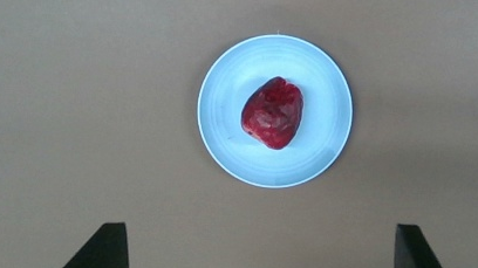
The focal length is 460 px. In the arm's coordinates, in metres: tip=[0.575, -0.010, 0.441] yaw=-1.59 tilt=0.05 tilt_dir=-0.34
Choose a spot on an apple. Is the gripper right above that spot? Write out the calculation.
Apple: at (273, 114)
Where the gripper would land: (275, 126)
Error right in the image ≈ -0.002 m
Error up in the image ≈ 0.013 m
Image right, in the arm's axes = (cos(yaw), sin(yaw)) = (cos(-1.59), sin(-1.59)) = (-0.019, -1.000)
Image up, in the arm's axes = (-sin(yaw), cos(yaw)) = (1.000, -0.019)
Move = error right × image right + error up × image up = -0.002 × (-0.019, -1.000) + 0.013 × (1.000, -0.019) = (0.013, 0.002) m
New position = tip + move = (0.575, -0.010) + (0.013, 0.002) = (0.588, -0.008) m
Length of the move = √(0.013² + 0.002²) = 0.013 m
Lined up (within 0.02 m)? 0.013 < 0.02, so yes
